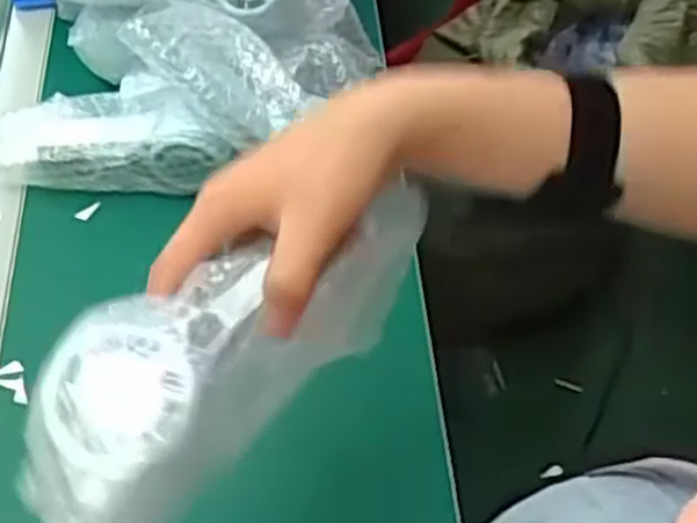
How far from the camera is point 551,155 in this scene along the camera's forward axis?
0.389 meters

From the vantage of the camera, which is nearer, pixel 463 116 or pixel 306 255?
pixel 306 255

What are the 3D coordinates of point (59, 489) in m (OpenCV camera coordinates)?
(-0.099, 0.079, 0.300)

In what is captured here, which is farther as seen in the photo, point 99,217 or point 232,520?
point 99,217

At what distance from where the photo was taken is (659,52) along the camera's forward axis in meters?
1.099

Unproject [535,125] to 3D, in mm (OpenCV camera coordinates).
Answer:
(76, -57, 389)

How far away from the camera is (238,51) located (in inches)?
24.63

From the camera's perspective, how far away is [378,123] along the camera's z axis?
1.196 feet

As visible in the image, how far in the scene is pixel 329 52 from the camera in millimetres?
676

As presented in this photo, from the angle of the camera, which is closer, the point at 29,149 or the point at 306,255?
the point at 306,255

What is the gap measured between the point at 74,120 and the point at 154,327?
38.9 centimetres

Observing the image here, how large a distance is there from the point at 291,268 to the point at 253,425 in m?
0.069

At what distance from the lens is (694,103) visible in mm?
409

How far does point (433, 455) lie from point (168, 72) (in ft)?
1.010

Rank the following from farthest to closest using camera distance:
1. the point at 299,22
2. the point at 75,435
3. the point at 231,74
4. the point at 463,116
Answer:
1. the point at 299,22
2. the point at 231,74
3. the point at 463,116
4. the point at 75,435

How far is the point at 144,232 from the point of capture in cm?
68.4

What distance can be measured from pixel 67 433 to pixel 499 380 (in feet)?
3.858

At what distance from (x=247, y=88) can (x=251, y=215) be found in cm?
28.9

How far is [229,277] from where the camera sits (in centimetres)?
35.0

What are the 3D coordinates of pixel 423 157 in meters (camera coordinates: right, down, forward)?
(0.030, -0.043, 0.375)

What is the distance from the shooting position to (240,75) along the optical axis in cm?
62.4

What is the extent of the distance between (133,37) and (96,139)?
0.104 meters

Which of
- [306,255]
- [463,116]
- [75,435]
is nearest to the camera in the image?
[75,435]
